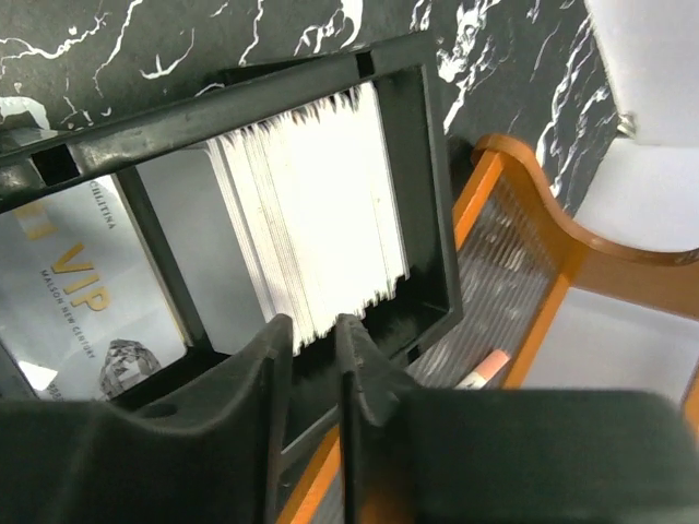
Please report the distance between the lens and the surface at (95, 44).
16.0 cm
How far away does the surface at (570, 310) sit from the point where this was shot?
45.2 cm
How far off is the surface at (518, 130) from whoever took this picture?
35.3 cm
What depth would a depth sensor at the camera report for the surface at (193, 307)?
18.9 cm
How far off is the surface at (518, 130) from the surface at (519, 198)?
5.6 cm
depth of the surface at (78, 67)
15.8 cm
I'd like the distance from the camera to the surface at (519, 198).
33.4 cm
